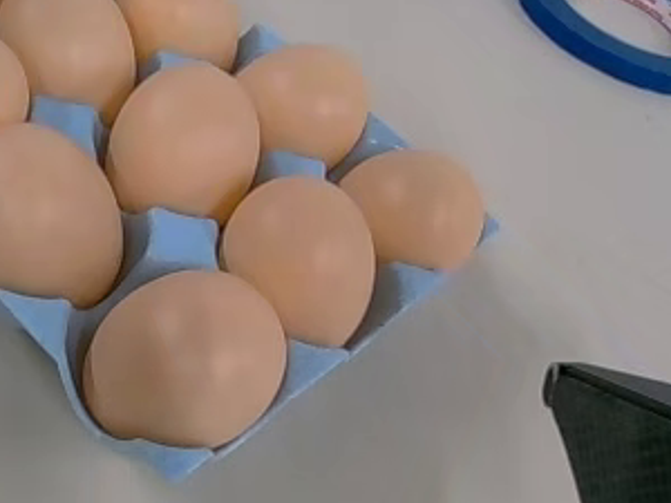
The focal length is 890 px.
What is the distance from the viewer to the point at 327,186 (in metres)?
0.240

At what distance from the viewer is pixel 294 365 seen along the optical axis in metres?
0.215

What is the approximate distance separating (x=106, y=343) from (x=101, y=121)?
7.9 centimetres

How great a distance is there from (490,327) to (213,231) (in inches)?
4.14

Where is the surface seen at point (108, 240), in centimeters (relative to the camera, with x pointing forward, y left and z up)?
(21.7, 5.7, 0.3)

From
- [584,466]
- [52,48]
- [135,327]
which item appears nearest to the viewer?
[584,466]

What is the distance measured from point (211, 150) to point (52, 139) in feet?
0.145

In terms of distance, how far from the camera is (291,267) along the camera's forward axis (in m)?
0.224

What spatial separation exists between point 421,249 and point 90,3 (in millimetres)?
120

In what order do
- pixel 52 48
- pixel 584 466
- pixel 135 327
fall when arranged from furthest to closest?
pixel 52 48 → pixel 135 327 → pixel 584 466

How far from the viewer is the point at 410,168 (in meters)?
0.264

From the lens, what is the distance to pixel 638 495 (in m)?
0.088

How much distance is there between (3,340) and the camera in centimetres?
22.4

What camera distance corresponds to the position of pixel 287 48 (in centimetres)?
28.1

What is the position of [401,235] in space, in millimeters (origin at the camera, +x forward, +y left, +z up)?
(252, -18, 4)

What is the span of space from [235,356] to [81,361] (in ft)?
0.122

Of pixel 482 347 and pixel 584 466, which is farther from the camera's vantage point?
pixel 482 347

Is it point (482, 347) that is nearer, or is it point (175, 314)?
point (175, 314)

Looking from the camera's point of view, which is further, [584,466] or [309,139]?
[309,139]

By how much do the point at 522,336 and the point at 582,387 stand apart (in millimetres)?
196

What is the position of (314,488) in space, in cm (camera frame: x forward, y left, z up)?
(22.4, 0.5, -6.1)

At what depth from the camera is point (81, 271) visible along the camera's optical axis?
212mm

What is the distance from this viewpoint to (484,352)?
0.283 metres
